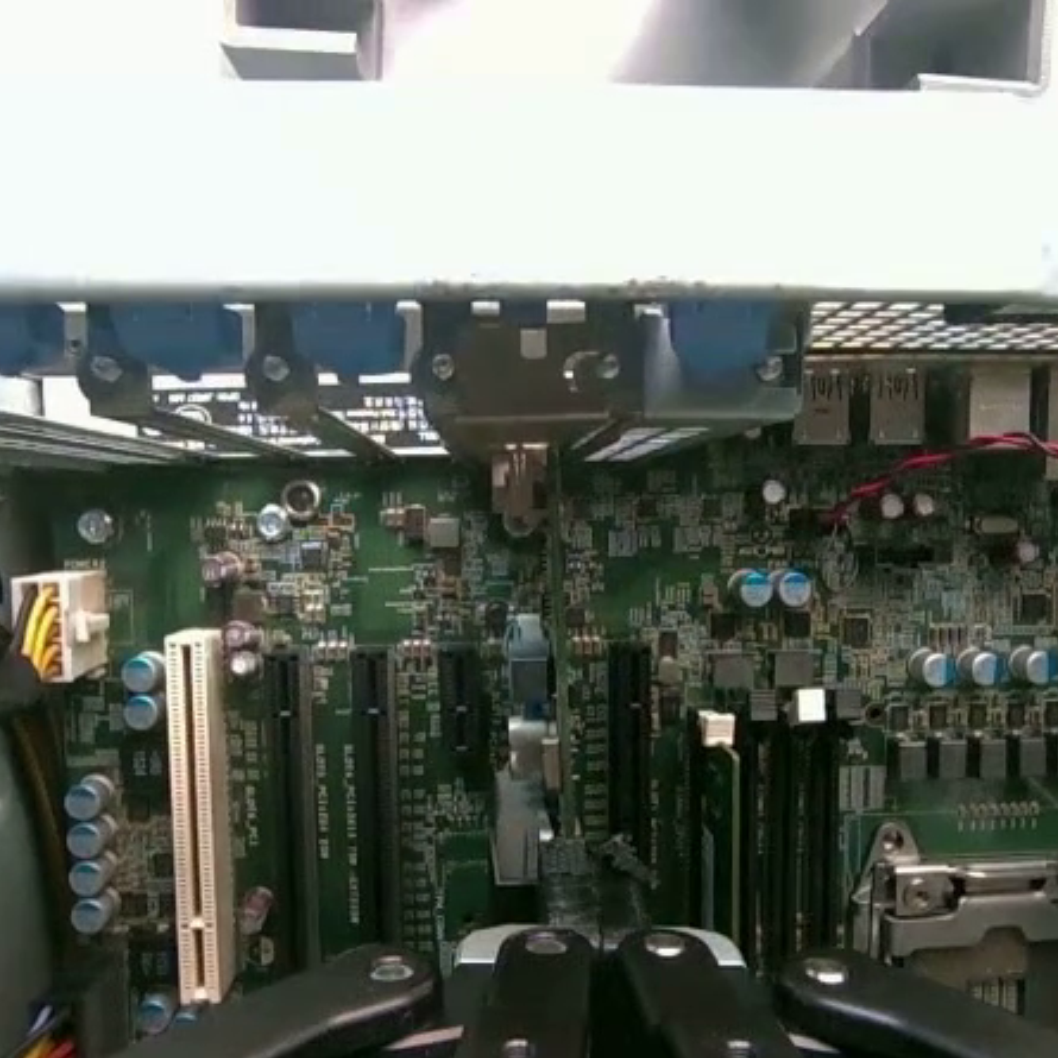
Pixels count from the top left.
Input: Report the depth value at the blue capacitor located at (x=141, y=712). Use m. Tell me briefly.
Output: That's 0.216 meters.
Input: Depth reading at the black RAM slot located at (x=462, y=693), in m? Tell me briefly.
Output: 0.223 meters.
